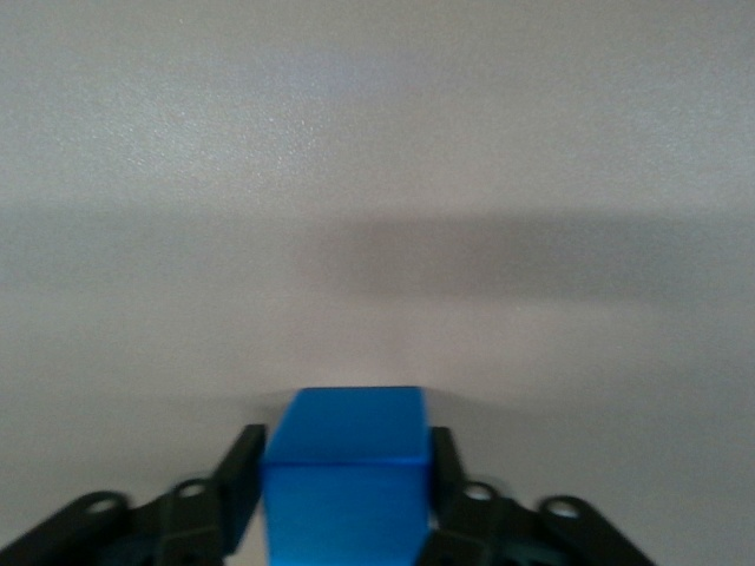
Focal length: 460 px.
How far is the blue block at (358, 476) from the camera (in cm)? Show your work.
Real size ≈ 4.6 cm
Edges: (263, 476), (428, 476)
Size in the image = 428 - 263 = 165 px
Depth = focal length * real size / size in the image = 460 * 4.6 / 165 = 12.8 cm
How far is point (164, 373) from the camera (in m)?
0.172
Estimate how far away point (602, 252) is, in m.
0.155
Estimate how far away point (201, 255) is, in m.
0.162
